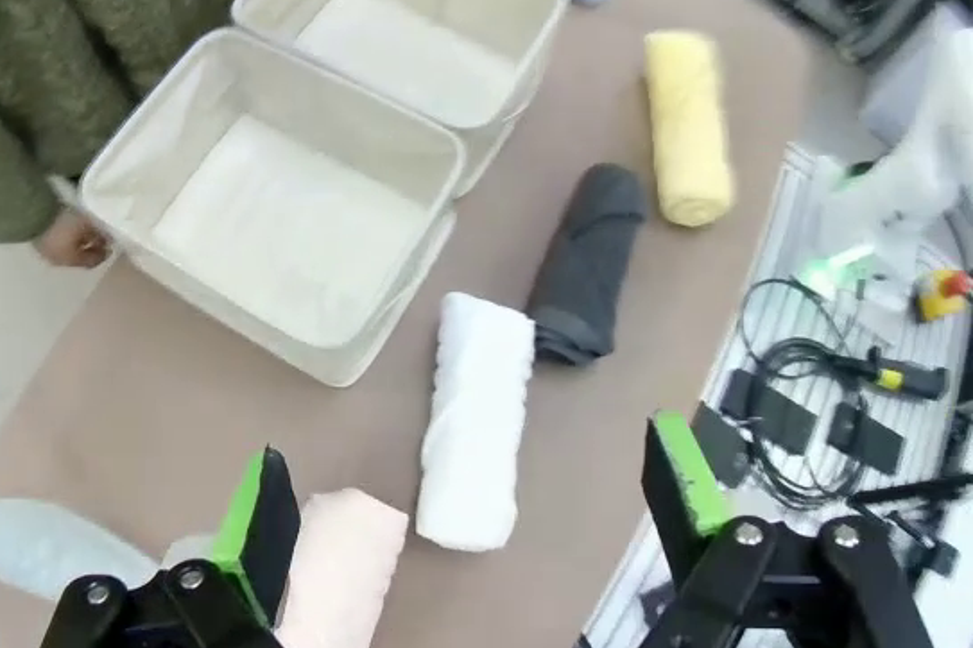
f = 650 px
the white roll at [484, 355] width estimate - 79 millimetres
the white roll at [484, 355] real-world length - 211 millimetres
